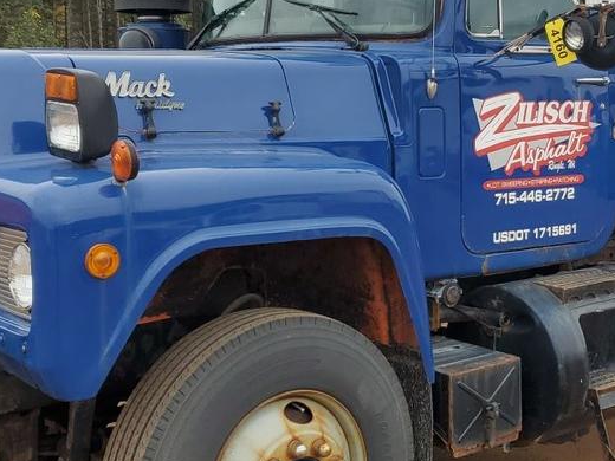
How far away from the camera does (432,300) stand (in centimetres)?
424

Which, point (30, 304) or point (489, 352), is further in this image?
point (489, 352)

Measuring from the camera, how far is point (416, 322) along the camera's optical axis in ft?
12.0

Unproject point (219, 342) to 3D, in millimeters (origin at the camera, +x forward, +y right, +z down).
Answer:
(3242, -269, 344)

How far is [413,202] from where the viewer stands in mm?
4002

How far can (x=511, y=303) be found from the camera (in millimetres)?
4344

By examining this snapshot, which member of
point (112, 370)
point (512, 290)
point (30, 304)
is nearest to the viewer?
point (30, 304)

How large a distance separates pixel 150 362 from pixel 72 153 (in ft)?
3.35

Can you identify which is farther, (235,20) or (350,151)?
(235,20)

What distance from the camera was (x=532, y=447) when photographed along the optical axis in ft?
17.8

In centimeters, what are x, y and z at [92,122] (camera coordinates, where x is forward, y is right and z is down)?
(299, -61, -31)

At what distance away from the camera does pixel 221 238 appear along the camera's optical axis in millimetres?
3137

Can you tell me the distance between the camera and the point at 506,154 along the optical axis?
424cm

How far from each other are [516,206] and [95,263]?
6.77 feet

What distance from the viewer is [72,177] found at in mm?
2986

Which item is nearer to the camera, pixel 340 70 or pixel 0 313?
pixel 0 313

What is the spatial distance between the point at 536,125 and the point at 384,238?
120 cm

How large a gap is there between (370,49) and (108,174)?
139cm

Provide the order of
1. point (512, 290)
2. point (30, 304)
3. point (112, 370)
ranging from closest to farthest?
1. point (30, 304)
2. point (112, 370)
3. point (512, 290)

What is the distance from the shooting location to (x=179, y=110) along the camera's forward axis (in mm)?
3517

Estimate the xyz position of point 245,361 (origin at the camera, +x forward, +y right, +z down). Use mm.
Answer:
(3243, -189, 403)

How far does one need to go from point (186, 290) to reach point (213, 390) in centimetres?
49

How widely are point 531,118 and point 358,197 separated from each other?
1.21 m
